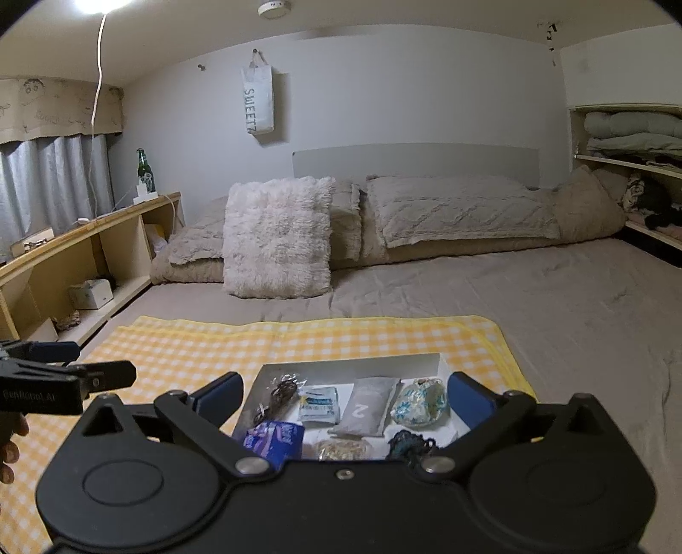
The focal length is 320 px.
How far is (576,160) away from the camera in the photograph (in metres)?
1.204

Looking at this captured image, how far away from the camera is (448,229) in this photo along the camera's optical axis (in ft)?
3.333

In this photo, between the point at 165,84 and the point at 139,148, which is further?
the point at 139,148

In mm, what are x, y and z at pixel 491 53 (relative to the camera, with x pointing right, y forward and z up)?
(659, 1029, 1113)

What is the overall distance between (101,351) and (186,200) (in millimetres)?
907

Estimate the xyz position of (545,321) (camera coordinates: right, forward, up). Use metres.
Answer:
(0.464, 0.639, -0.060)

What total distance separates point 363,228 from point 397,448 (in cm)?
84.2

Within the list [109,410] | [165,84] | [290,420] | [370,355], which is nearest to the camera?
[109,410]

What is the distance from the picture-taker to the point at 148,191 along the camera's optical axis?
3.882 ft

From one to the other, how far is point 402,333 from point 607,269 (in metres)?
0.780

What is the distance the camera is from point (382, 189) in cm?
116.4

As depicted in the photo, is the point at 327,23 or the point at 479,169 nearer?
the point at 327,23

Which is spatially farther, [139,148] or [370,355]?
[139,148]

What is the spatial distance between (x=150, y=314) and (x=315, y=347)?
569 millimetres

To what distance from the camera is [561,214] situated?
102.3 centimetres

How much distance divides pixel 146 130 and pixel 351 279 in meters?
1.228

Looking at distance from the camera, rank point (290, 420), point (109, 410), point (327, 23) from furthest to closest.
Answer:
point (327, 23) > point (290, 420) > point (109, 410)

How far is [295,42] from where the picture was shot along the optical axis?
102.2 centimetres

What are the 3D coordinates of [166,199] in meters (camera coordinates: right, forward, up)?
(-0.788, 1.175, 0.417)

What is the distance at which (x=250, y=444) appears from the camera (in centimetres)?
38.6

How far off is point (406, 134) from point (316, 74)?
1.539ft

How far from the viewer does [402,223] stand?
1.025 meters

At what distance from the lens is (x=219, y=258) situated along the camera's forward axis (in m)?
1.029
